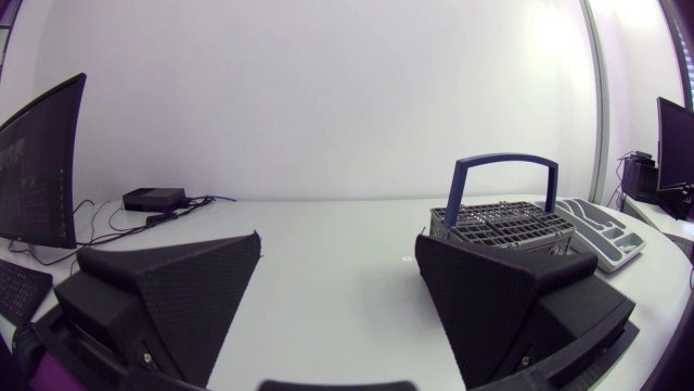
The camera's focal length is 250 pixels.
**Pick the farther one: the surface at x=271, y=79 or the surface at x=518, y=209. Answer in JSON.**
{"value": "surface at x=271, y=79"}

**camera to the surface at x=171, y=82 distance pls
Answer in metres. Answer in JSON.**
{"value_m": 0.710}

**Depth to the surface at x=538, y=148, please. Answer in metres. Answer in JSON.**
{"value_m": 0.795}

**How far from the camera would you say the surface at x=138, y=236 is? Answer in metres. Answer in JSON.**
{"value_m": 0.481}

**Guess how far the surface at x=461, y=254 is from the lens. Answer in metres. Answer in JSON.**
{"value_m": 0.071}

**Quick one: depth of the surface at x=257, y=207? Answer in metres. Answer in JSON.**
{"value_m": 0.740}

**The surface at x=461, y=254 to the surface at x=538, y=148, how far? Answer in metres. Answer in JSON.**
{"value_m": 1.112}

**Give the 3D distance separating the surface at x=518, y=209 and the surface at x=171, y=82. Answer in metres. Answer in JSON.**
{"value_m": 1.072}

